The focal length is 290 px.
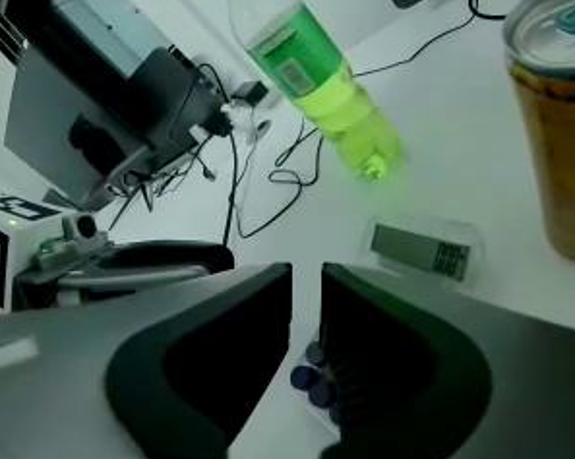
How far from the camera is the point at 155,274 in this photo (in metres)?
0.180

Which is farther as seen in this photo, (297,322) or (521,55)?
(297,322)

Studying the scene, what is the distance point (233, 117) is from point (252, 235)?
30.7 cm

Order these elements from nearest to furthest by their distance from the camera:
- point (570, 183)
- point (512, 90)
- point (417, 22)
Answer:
point (570, 183), point (512, 90), point (417, 22)

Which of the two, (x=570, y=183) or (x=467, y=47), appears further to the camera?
(x=467, y=47)

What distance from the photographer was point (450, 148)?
0.780 feet

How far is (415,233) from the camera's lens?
0.651 ft

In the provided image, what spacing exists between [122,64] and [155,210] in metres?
0.679

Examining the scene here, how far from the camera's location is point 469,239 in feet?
0.555

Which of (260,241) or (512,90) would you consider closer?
(512,90)

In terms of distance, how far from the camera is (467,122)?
0.233m

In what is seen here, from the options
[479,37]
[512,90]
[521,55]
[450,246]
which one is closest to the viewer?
[521,55]

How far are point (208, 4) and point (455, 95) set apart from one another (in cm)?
54.7

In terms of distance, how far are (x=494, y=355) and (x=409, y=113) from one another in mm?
298

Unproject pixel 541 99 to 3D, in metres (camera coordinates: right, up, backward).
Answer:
(0.078, 0.034, -0.065)

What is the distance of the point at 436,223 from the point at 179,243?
0.188 metres

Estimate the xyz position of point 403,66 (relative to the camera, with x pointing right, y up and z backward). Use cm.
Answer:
(16.2, 21.4, -33.7)

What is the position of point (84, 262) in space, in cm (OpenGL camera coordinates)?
(-14.8, -3.2, -20.3)

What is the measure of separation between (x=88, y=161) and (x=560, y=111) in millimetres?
925

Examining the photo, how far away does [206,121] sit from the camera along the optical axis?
2.063 feet

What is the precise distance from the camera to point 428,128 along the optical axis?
0.869ft

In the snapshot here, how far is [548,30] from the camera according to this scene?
0.058 meters

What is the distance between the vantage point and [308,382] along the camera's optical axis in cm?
20.2
